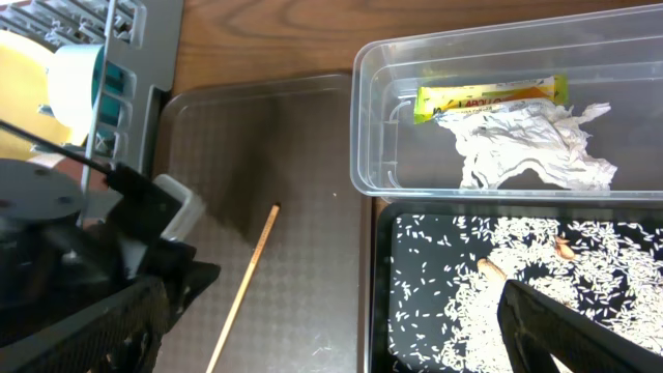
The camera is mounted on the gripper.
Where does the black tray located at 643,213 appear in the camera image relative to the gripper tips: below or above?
In the camera image, the black tray located at 643,213 is above the gripper tips.

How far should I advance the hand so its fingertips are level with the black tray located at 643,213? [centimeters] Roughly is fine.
I'd say 18 centimeters.

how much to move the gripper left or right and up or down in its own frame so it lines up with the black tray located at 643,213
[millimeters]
The gripper should go 273 millimeters right and 72 millimeters down.

